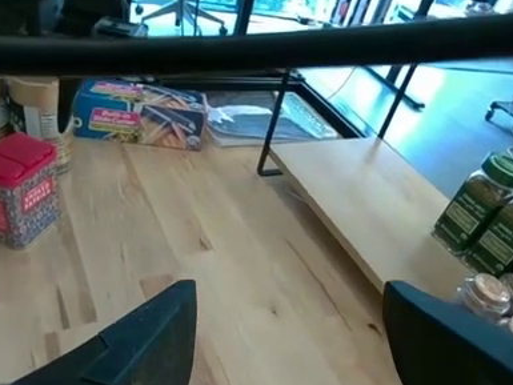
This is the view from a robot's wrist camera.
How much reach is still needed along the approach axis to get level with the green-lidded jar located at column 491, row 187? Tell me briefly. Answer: 12.5 inches or so.
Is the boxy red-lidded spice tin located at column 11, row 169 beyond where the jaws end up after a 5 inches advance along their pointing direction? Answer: yes
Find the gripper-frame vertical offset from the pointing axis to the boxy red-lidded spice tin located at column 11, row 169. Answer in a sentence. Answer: Shift 1.0 inches down.
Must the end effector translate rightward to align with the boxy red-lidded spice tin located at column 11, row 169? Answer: no
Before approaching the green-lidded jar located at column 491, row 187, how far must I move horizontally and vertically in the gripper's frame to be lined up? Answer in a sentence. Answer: Go 8.9 inches to the right and 2.3 inches down.
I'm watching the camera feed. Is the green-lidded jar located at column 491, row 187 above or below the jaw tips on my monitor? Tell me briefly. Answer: The green-lidded jar located at column 491, row 187 appears above the jaw tips in the photo.
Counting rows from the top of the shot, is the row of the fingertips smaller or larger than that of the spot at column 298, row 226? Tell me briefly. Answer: The row number is larger for the fingertips.
